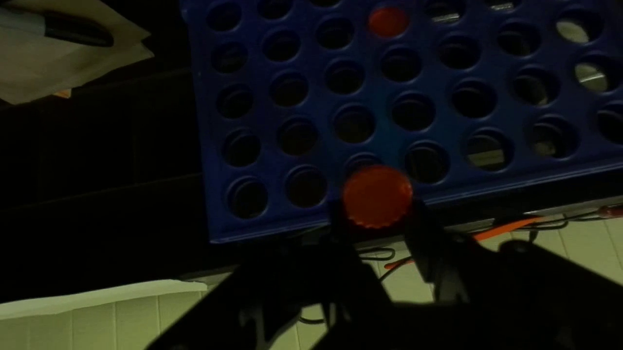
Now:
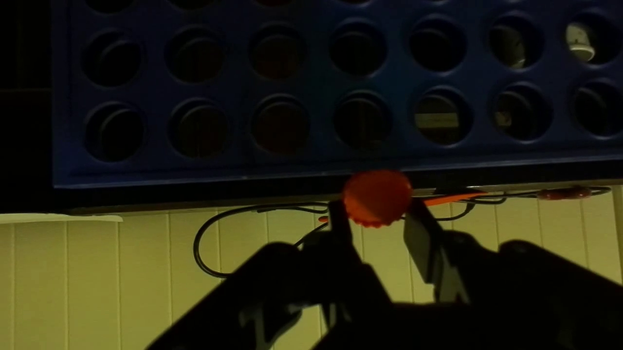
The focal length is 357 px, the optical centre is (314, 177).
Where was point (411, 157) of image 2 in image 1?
[471, 184]
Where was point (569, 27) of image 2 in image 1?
[577, 67]
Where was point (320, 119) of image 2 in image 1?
[394, 166]
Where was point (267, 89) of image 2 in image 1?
[351, 151]
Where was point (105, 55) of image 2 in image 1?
[233, 145]
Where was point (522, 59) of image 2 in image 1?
[545, 97]
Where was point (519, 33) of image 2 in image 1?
[537, 78]
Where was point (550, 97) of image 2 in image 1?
[575, 122]
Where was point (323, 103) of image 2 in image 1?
[395, 154]
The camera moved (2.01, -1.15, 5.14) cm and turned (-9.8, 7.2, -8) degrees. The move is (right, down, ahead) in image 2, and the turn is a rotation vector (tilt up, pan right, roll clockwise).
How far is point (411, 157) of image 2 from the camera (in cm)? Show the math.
Match in image 1: (471, 184)
Lens distortion: small
Corrected for the turn = (471, 184) rotated by (9.8, -7.2, 8) degrees = (423, 142)
Shift in y = 142 - 157 = -15 px
Pixels from centre = 142 - 177 = -35 px
Depth = (focal length * move down - pixels from centre * move ahead) / shift = (357 * (-1.15) - (-35) * 5.14) / (-15) = (-410.55 - (-179.9)) / (-15) = -230.65 / (-15) = 15.4 cm
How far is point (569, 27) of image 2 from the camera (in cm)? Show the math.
Match in image 1: (577, 67)
Lens distortion: small
Corrected for the turn = (577, 67) rotated by (9.8, -7.2, 8) degrees = (542, 43)
Shift in x = 542 - 569 = -27 px
Pixels from centre = 542 - 314 = 228 px
Depth = (focal length * move right - pixels from centre * move ahead) / shift = (357 * 2.01 - 228 * 5.14) / (-27) = (717.57 - 1171.92) / (-27) = -454.35 / (-27) = 16.8 cm
